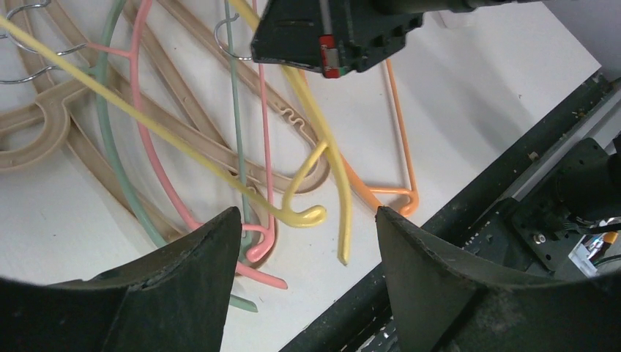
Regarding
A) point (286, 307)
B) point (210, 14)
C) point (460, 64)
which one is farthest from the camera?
point (460, 64)

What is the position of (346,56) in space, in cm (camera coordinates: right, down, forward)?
(1.5, -5.5, 14.3)

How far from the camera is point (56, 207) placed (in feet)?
0.808

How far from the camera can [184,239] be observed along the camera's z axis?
103 mm

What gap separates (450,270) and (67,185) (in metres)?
0.293

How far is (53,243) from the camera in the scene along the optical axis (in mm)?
238

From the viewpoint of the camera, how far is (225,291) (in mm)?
121

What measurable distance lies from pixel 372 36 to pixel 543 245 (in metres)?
0.322

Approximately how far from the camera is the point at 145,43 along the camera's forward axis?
307mm

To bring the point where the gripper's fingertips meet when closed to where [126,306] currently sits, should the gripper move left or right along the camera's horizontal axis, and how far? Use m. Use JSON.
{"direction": "left", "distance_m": 0.033}

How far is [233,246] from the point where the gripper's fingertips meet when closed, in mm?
37

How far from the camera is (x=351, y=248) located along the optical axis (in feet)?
0.960

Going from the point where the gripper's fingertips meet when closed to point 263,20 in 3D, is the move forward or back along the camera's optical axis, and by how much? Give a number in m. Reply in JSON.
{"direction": "forward", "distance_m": 0.047}

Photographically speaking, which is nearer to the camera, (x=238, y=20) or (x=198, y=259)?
(x=198, y=259)

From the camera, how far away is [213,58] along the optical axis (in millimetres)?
323

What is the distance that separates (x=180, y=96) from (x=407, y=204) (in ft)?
0.806

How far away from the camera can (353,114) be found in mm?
343

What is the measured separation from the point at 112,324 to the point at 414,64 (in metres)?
0.405

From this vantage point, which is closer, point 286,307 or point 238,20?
point 286,307

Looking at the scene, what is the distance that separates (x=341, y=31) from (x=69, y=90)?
261mm

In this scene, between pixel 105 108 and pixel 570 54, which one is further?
pixel 570 54

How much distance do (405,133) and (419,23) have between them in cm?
19.5

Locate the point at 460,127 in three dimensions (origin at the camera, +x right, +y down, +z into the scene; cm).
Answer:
(17.6, -5.9, 37.3)

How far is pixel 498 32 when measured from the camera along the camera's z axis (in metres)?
0.448

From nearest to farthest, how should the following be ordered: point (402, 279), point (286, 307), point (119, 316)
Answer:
point (119, 316), point (402, 279), point (286, 307)

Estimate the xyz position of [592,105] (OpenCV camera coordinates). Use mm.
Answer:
(420, -107, 467)

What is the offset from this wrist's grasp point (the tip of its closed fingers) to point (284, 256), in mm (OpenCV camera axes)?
(-23, 51, 127)
